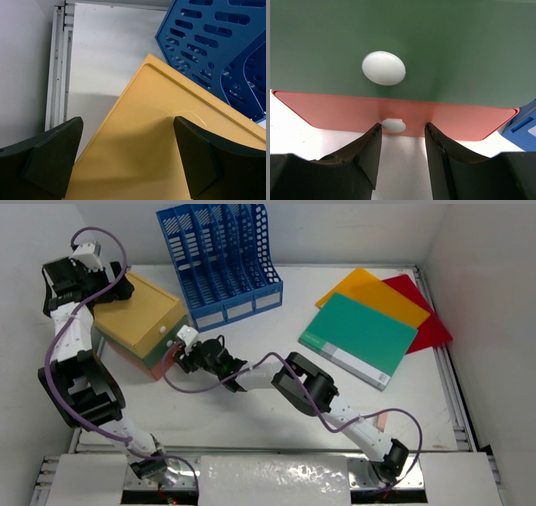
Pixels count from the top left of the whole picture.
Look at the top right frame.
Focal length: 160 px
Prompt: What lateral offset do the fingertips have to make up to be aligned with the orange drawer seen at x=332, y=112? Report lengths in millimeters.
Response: 60 mm left

